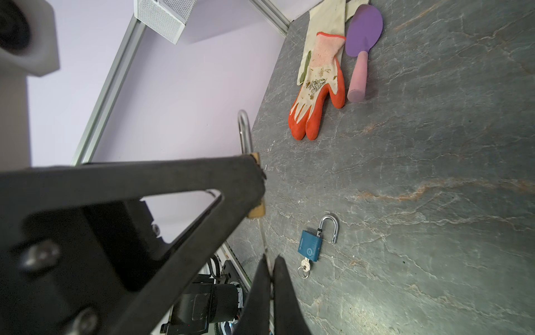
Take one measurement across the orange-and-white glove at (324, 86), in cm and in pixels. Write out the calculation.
Real size ≈ 20.9 cm
Edge pixels: (307, 136), (342, 36)
Apparent size = sqrt((342 - 307)^2 + (136 - 36)^2) = 106 px
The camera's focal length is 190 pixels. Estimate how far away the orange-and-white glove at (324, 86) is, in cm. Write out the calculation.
Depth = focal length * real size / apparent size = 190 * 20.9 / 106 = 37.5 cm
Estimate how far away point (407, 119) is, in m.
0.257
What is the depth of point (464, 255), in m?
0.179
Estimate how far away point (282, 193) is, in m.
0.414
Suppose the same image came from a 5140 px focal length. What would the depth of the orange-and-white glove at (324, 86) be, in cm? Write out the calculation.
Depth = focal length * real size / apparent size = 5140 * 20.9 / 106 = 1013.5 cm
